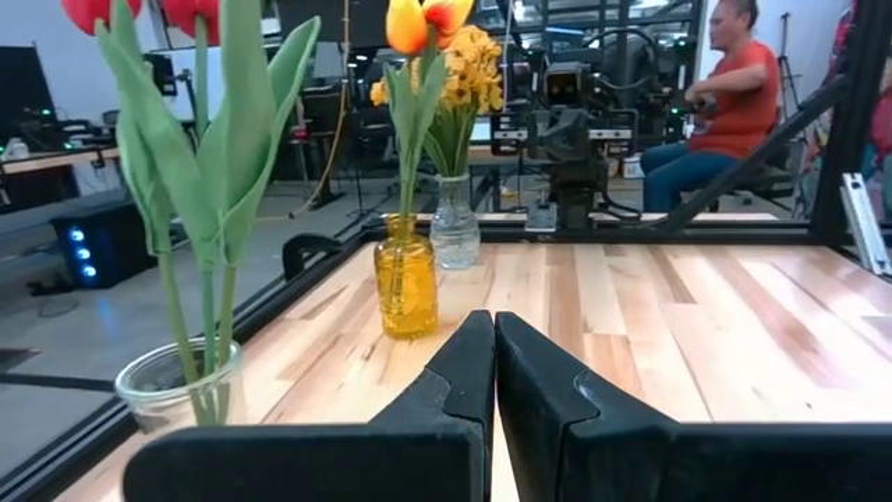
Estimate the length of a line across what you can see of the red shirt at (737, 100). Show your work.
Real span ~ 30.1 cm
Edge pixels: (717, 93), (776, 113)
Span in the image = sqrt((776 - 717)**2 + (113 - 93)**2) = 62 px
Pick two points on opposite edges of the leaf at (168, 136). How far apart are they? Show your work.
Real span ~ 1.6 cm
Edge pixels: (147, 148), (181, 130)
Span in the image = sqrt((181 - 147)**2 + (148 - 130)**2) = 38 px
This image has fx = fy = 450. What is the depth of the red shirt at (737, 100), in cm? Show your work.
Depth = focal length * real span / span in the image = 450 * 30.1 / 62 = 218.5 cm
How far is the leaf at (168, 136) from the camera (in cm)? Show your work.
Depth = focal length * real span / span in the image = 450 * 1.6 / 38 = 18.9 cm
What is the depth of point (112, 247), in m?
3.047
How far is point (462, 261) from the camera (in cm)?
66.7
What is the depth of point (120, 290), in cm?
298.5
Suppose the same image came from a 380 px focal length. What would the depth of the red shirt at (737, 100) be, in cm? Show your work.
Depth = focal length * real span / span in the image = 380 * 30.1 / 62 = 184.5 cm
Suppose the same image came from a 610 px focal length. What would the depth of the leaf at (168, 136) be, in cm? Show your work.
Depth = focal length * real span / span in the image = 610 * 1.6 / 38 = 25.7 cm
